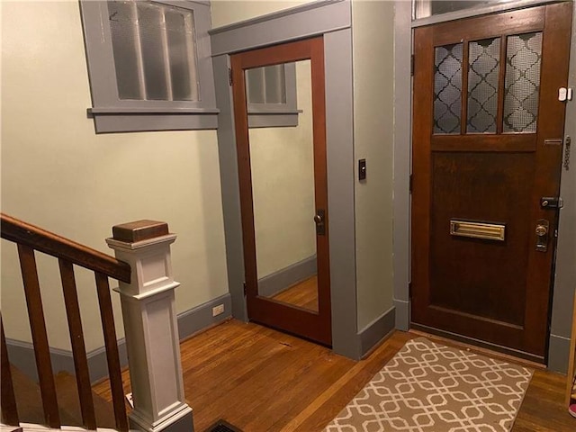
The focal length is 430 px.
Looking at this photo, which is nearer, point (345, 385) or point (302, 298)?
point (345, 385)

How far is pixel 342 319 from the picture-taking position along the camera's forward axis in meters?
2.81

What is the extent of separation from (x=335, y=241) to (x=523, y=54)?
60.6 inches

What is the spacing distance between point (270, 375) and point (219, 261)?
41.3 inches

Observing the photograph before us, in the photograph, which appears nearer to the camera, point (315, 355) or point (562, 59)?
point (562, 59)

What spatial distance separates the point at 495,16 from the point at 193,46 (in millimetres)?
1963

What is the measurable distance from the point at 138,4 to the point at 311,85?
1207 millimetres

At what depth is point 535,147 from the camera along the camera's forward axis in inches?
97.0

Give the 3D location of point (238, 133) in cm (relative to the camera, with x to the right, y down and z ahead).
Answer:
(-37, -60, 312)

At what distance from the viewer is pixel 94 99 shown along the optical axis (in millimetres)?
2510

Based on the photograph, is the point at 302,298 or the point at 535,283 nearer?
the point at 535,283

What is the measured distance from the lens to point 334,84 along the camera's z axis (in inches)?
100

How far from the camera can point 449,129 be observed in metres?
2.77

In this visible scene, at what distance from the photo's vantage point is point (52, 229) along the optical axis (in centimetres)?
241

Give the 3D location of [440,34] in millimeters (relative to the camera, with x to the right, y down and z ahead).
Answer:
(955, -1135, 2664)

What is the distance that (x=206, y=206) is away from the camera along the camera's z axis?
3250 millimetres

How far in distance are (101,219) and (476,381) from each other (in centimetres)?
246

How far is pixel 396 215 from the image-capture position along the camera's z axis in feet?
10.1

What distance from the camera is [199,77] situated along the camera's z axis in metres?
3.09

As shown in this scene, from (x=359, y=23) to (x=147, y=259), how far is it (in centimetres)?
181

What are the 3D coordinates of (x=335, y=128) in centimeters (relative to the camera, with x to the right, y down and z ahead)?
(29, -53, 259)
